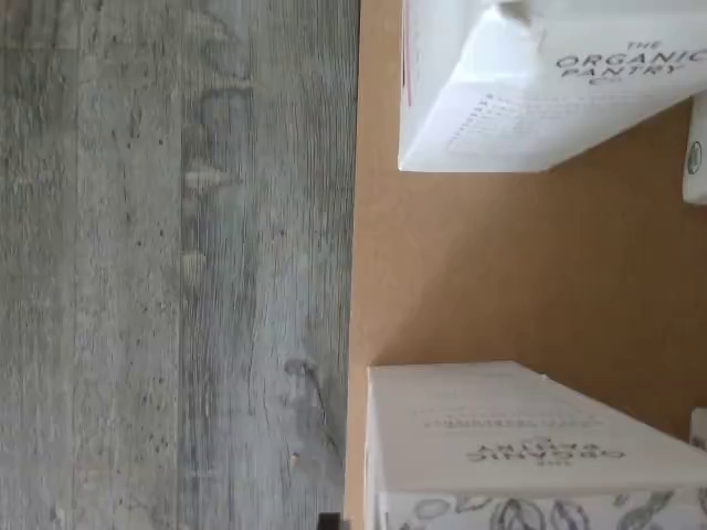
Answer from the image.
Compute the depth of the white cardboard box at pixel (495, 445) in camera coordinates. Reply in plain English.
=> Approximately 0.140 meters.
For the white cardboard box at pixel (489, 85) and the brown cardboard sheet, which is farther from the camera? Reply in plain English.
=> I'd go with the brown cardboard sheet.
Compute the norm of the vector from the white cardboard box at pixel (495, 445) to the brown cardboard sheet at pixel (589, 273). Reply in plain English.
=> I'd say 0.175 meters.
